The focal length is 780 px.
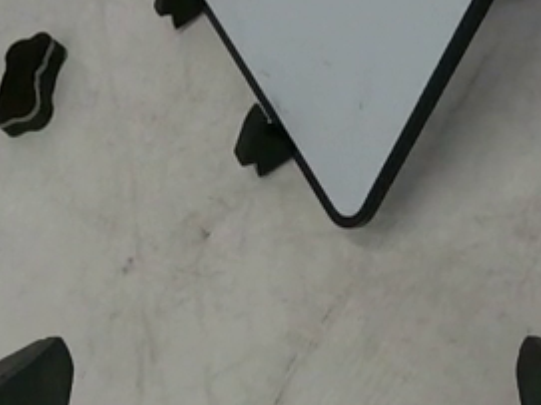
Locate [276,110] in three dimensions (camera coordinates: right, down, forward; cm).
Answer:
(0.3, -4.5, 39.6)

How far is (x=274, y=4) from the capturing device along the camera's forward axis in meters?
0.402

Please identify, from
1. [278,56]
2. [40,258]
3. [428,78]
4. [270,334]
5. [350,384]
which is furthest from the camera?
[40,258]

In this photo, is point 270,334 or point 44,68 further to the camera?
point 44,68

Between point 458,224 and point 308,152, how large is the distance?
0.253 ft

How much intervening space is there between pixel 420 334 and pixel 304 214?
0.304 feet

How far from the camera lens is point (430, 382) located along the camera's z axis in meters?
0.315

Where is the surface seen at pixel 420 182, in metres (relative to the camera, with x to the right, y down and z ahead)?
(0.071, -0.009, 0.367)

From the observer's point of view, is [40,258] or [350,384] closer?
[350,384]

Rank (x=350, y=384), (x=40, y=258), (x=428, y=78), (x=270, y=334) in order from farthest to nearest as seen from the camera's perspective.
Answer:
1. (x=40, y=258)
2. (x=270, y=334)
3. (x=350, y=384)
4. (x=428, y=78)

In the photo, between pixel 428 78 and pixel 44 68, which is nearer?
pixel 428 78

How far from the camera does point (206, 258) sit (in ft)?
1.331

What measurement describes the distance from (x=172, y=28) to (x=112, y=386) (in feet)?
0.794

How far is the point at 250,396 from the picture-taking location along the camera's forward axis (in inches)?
13.82

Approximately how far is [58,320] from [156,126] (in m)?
0.129

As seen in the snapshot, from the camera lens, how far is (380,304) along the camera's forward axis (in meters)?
0.345

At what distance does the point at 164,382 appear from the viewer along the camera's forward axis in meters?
0.377

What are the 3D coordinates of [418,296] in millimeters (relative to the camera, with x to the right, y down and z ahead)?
(65, 41, 337)

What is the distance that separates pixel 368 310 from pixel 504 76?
0.132m

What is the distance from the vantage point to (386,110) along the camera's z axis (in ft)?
1.052

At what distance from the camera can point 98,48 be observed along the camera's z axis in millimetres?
547

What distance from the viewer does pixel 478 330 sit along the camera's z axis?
1.040 ft

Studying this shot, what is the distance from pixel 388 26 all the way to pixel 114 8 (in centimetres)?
29.4
